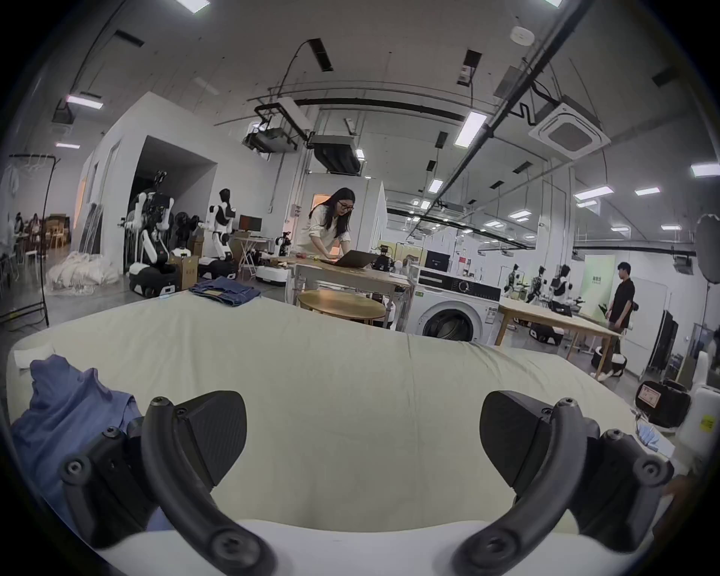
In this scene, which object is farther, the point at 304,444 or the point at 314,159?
the point at 314,159

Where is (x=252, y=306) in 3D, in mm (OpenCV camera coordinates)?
(-441, 75, 807)

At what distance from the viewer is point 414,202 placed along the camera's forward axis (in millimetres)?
8250

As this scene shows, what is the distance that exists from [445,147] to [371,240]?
4529 millimetres

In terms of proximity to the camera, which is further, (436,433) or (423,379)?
(423,379)

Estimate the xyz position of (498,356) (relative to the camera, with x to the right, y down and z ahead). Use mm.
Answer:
(581, 285, 748)

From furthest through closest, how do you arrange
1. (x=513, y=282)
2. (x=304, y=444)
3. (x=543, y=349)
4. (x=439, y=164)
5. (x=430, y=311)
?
(x=439, y=164) → (x=513, y=282) → (x=543, y=349) → (x=430, y=311) → (x=304, y=444)

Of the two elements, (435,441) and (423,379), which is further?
(423,379)

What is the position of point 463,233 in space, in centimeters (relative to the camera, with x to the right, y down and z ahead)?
(397.9, -214.7, 746.9)

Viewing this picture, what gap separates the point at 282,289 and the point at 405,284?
2.795 metres

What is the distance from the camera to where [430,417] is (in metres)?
0.377

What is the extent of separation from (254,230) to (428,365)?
5.463 metres

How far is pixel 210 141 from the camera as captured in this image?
119.31 inches

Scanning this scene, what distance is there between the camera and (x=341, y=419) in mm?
343

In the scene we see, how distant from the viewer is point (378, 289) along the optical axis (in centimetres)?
145.8

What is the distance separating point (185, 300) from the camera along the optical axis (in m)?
0.651

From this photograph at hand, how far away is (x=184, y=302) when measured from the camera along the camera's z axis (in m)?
0.636

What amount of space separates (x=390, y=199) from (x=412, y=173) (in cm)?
157.9

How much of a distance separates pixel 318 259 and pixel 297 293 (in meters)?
0.330

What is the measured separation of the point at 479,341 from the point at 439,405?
104.1 centimetres

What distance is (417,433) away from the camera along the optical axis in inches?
13.00

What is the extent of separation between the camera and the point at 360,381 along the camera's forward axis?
479 millimetres

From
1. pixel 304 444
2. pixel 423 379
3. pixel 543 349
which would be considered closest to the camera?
pixel 304 444
